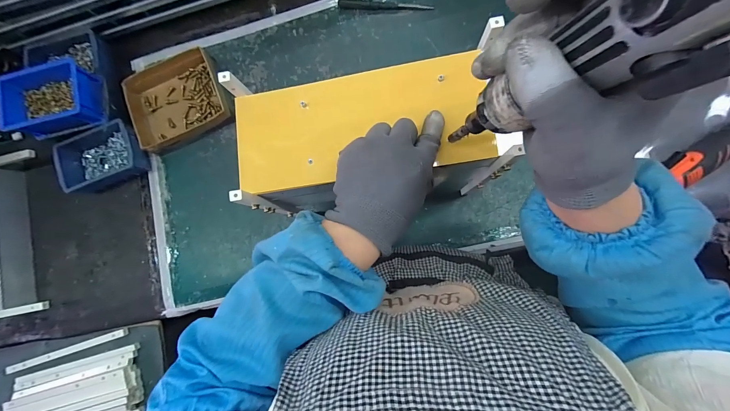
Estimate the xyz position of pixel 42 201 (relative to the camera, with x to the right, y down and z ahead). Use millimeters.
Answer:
(-646, -9, 631)

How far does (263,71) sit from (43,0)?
1.257ft

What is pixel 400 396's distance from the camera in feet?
0.679

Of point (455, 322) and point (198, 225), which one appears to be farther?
point (198, 225)

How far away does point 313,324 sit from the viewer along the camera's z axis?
0.265 meters

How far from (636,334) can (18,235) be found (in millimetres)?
939

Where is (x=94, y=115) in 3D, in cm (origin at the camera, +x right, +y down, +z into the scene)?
(-46.2, -15.4, 53.8)

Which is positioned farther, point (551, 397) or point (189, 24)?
point (189, 24)

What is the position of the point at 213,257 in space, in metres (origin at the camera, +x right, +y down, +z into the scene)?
(-0.270, 0.093, 0.561)

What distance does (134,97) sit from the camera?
579 millimetres

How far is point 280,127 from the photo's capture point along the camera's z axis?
0.340 meters

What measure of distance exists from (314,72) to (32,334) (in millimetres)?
722

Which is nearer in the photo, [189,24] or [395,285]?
[395,285]

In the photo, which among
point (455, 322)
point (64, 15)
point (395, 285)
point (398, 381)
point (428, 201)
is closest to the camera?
point (398, 381)

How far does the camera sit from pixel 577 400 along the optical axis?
0.182 m

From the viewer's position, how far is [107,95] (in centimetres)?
56.7

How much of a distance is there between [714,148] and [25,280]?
3.852ft

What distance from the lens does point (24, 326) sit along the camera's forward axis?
58.9 centimetres

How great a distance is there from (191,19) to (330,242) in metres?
0.587

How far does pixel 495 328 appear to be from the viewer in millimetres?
233

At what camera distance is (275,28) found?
23.21 inches

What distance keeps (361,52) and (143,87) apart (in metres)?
0.410

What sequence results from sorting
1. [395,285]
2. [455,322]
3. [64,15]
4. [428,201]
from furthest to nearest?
[64,15] > [428,201] > [395,285] > [455,322]
